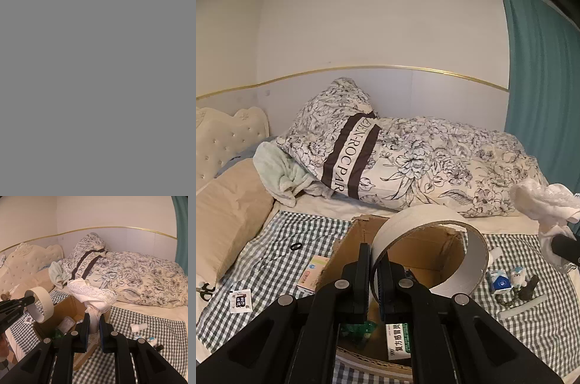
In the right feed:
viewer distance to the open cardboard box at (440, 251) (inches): 15
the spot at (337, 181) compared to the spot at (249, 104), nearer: spot at (337, 181)
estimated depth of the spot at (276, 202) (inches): 25
